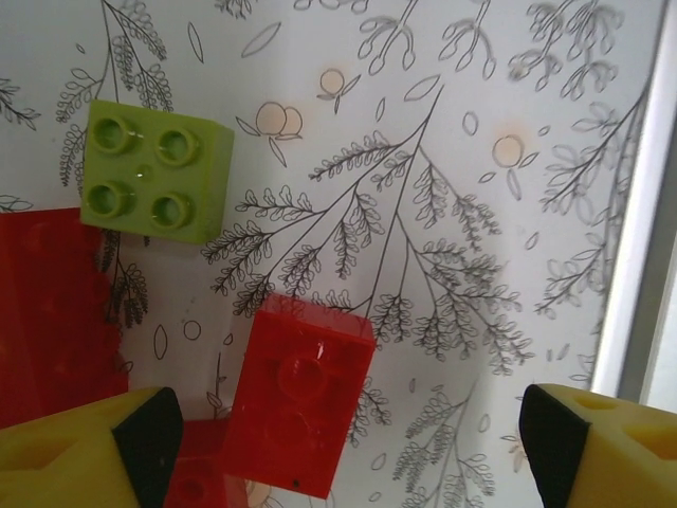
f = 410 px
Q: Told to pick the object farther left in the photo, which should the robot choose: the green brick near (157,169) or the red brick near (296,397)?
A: the green brick
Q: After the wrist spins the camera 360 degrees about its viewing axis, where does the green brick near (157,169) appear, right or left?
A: left
